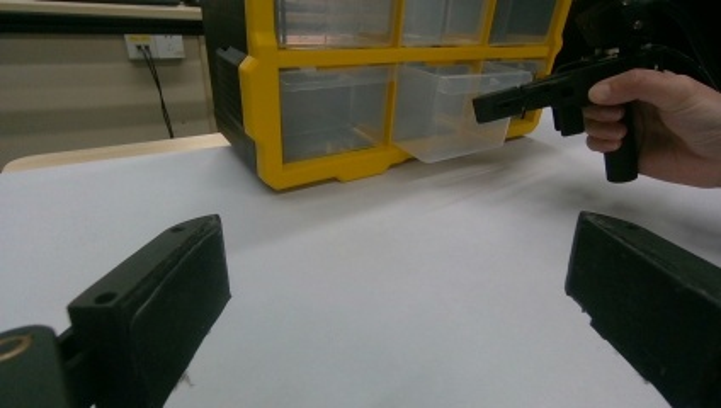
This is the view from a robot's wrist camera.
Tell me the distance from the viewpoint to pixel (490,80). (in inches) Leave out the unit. 13.7
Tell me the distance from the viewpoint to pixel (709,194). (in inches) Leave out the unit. 15.6
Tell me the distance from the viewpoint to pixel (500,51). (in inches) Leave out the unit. 16.1
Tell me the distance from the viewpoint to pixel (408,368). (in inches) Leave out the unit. 7.4
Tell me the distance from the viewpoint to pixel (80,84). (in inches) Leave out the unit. 43.6
